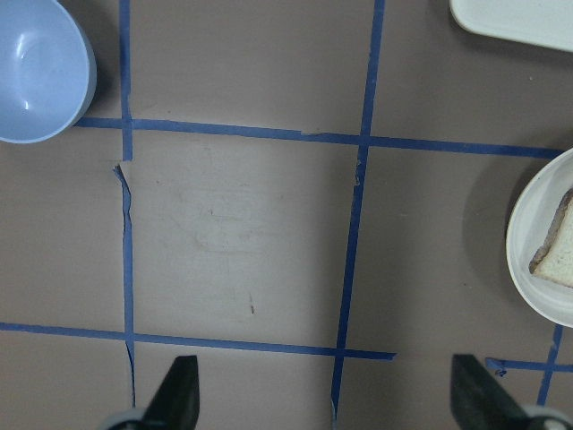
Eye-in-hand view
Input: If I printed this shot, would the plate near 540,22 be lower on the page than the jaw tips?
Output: no
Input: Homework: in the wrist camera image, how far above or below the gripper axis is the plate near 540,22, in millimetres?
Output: up: 213
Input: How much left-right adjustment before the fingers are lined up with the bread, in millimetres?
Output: right: 252
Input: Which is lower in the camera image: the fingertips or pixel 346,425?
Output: pixel 346,425
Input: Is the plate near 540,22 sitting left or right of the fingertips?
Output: right
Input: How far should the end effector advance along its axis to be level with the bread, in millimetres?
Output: 261
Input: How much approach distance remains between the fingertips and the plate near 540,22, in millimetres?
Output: 256
